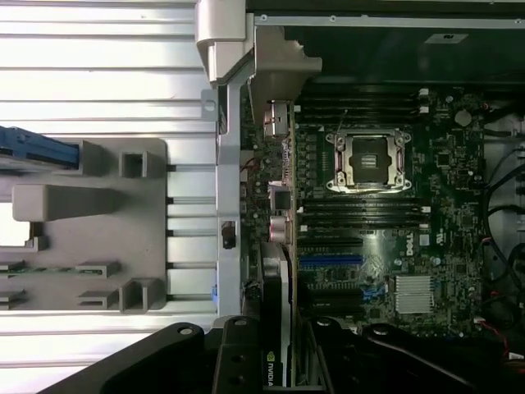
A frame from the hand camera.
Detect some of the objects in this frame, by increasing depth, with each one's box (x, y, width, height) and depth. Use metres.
1. silver heat sink: [395, 276, 39, 38], 0.380 m
2. green computer motherboard: [241, 87, 245, 250], 0.381 m

